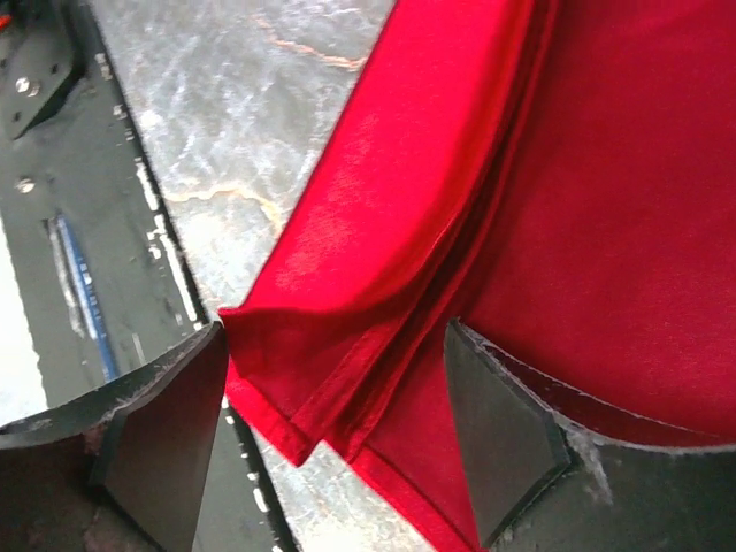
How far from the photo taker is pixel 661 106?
131 millimetres

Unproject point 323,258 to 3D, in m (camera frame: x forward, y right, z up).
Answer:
(0.174, -0.016, 0.006)

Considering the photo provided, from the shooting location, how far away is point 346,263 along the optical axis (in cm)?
16.9

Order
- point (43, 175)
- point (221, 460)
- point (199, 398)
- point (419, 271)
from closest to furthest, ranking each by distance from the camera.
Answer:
point (199, 398)
point (419, 271)
point (221, 460)
point (43, 175)

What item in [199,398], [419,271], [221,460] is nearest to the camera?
[199,398]

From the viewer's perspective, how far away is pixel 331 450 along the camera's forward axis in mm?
175

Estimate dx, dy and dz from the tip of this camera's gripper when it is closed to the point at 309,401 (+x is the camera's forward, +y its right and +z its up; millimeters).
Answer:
(4, -8, -22)

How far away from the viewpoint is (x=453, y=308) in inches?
5.97

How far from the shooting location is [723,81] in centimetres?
12.5

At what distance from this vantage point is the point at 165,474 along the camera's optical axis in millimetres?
94

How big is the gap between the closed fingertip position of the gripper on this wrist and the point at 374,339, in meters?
0.01

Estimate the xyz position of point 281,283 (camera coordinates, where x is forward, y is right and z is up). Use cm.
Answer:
(18.5, -3.3, -0.3)

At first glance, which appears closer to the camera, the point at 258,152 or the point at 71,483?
the point at 71,483

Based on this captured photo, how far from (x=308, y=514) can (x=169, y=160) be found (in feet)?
0.53

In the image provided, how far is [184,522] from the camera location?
4.17 inches

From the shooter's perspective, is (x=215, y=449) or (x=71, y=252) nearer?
(x=215, y=449)

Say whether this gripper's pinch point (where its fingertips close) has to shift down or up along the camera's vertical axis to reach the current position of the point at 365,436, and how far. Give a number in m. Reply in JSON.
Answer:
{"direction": "down", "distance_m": 0.034}

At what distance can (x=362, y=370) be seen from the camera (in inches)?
6.00

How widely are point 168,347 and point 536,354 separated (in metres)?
0.15

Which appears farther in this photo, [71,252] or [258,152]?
[71,252]

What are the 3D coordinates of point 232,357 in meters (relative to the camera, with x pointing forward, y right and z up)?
(0.148, -0.041, -0.024)

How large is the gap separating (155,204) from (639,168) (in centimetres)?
19.2

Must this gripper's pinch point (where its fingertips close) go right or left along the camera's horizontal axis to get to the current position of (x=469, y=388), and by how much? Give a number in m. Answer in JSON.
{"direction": "right", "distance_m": 0.035}

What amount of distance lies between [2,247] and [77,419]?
268mm

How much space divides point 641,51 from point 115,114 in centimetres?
22.7

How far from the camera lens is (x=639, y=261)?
0.13 metres

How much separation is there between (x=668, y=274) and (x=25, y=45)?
1.080ft
